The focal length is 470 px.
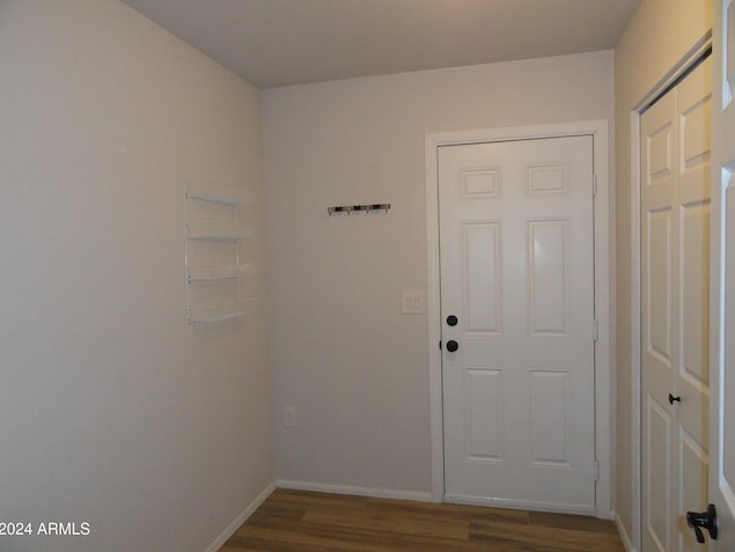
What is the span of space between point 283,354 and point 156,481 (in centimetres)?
114

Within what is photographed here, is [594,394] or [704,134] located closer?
[704,134]

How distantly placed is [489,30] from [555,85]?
570 millimetres

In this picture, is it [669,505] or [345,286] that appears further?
[345,286]

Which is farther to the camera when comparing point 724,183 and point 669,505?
point 669,505

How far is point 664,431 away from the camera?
189 centimetres

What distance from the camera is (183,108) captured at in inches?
90.2

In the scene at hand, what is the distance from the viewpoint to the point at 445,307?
9.23 feet

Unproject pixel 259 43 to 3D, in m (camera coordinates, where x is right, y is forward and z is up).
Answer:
(-0.53, 2.34, 1.16)

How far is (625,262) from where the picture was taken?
2.34 metres

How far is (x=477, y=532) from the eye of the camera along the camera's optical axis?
8.32 ft

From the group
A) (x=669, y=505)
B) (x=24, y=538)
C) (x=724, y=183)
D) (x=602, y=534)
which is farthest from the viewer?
(x=602, y=534)

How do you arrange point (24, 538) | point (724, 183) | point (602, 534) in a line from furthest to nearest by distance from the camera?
point (602, 534) > point (24, 538) > point (724, 183)

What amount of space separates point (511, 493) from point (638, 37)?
96.9 inches

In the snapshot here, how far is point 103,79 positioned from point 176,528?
196 cm

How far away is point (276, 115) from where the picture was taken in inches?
118

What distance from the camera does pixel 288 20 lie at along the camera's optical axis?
212 cm

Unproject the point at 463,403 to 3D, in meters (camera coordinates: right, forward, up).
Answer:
(0.57, 2.82, -0.76)

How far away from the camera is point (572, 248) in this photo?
2.63m

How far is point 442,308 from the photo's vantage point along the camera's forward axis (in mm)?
2817

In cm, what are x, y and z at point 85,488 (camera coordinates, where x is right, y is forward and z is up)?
(-102, 170, -77)

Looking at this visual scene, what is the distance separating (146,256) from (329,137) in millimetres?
1385

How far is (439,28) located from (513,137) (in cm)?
76
